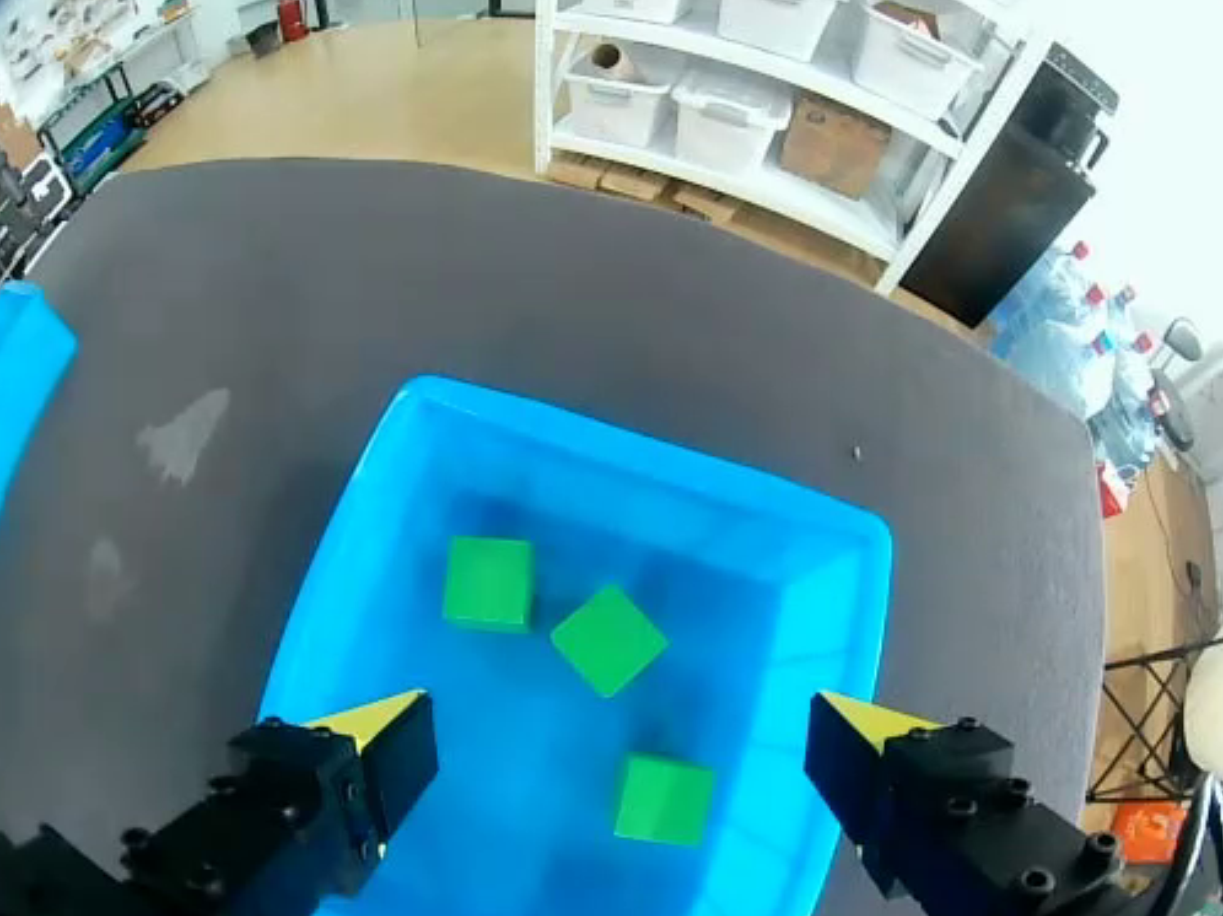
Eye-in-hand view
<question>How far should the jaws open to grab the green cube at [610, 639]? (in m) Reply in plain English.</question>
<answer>The width of the green cube at [610, 639] is 0.029 m.</answer>
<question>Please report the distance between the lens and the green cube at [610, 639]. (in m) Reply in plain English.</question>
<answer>The depth of the green cube at [610, 639] is 0.168 m.</answer>
